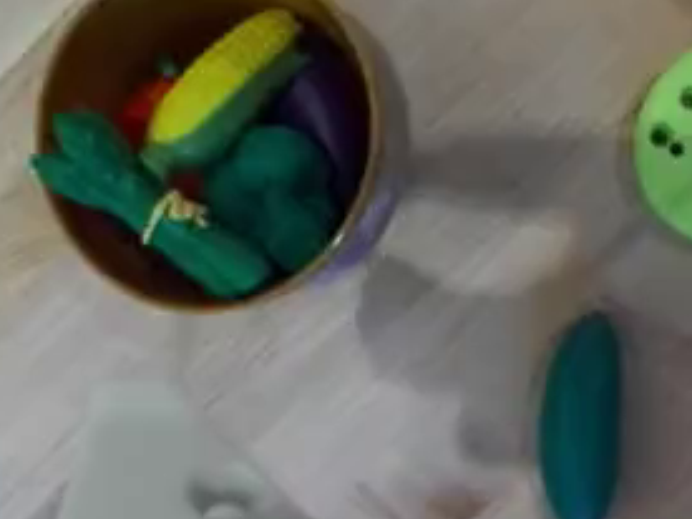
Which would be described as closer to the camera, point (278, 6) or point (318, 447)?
point (278, 6)

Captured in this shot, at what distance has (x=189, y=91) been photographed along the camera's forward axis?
0.353 meters

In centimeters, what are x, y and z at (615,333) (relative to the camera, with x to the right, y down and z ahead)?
(11.5, 3.2, 39.1)

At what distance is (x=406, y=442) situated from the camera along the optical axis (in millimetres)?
424

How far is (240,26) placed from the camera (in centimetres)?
37.3

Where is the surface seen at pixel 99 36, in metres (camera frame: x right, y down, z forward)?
(-0.100, -0.090, 0.373)

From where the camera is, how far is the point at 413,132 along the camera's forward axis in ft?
1.411

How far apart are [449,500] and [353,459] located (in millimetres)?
48

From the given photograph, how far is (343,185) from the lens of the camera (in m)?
0.389

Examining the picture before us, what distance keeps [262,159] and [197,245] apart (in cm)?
4.2

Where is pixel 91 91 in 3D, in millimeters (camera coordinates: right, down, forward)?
(-106, -70, 384)

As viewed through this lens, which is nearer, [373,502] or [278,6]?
[278,6]

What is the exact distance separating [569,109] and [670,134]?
0.046m

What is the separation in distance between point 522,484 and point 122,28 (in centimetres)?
26.3

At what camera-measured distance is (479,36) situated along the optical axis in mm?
425

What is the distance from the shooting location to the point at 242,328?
44.3 centimetres

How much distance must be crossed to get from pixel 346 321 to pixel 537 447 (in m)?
0.104

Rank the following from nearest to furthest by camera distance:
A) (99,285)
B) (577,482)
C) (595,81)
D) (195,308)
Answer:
(195,308)
(577,482)
(595,81)
(99,285)

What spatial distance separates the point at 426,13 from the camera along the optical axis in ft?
1.414

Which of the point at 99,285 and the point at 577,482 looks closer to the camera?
the point at 577,482

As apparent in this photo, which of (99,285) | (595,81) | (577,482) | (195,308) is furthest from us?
(99,285)

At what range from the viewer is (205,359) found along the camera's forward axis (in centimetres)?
44.6

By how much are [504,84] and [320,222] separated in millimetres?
123
